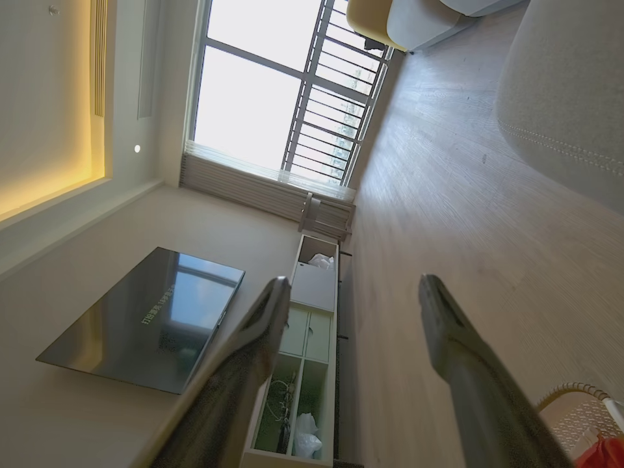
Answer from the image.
- Which is closer to where the photo was taken from, pixel (289,223) or the wall television seen at (145,318)? If something is missing from the image, reply None.
= wall television seen at (145,318)
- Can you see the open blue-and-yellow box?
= No.
